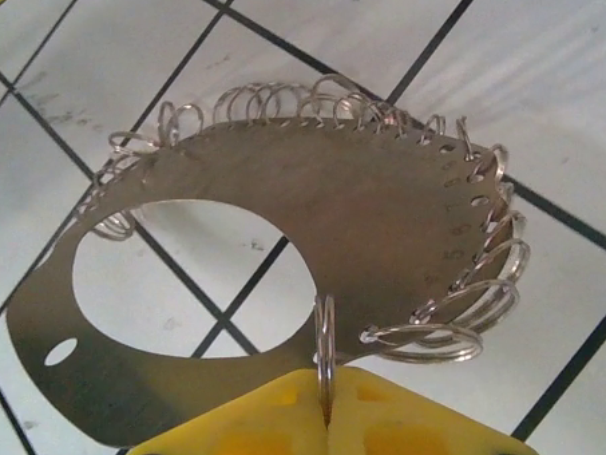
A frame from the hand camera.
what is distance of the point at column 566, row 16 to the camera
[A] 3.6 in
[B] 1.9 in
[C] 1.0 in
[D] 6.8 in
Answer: [D] 6.8 in
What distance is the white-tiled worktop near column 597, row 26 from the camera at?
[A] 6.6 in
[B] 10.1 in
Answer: [A] 6.6 in
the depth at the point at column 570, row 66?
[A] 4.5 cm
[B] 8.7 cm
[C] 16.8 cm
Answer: [C] 16.8 cm
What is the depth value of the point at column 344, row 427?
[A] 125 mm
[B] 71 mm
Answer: [B] 71 mm
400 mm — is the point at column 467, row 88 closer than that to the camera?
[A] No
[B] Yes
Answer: [B] Yes
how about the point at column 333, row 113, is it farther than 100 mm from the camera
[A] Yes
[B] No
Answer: [A] Yes
